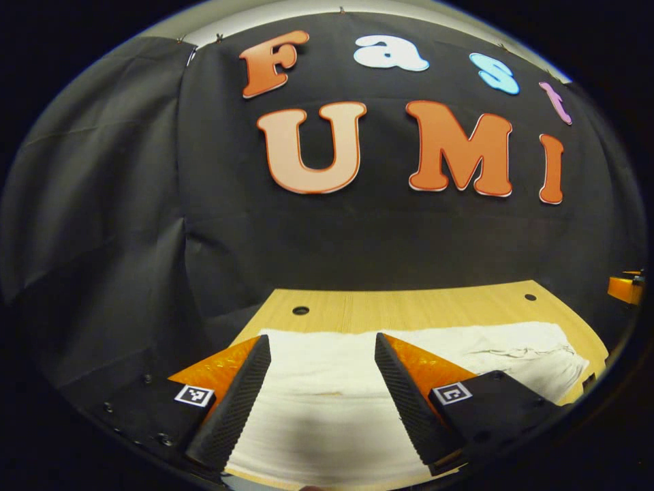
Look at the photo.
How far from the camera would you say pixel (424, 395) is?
Approx. 70 mm.
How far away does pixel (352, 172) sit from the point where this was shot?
Approx. 595 mm.
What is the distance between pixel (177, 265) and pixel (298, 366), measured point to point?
Approx. 577 mm.
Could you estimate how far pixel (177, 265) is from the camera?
Approx. 645 mm.
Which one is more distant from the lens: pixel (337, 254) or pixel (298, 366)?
Pixel (337, 254).
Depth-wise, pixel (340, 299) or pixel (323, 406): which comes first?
Pixel (323, 406).
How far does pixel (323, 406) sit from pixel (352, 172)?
Approx. 649 mm.
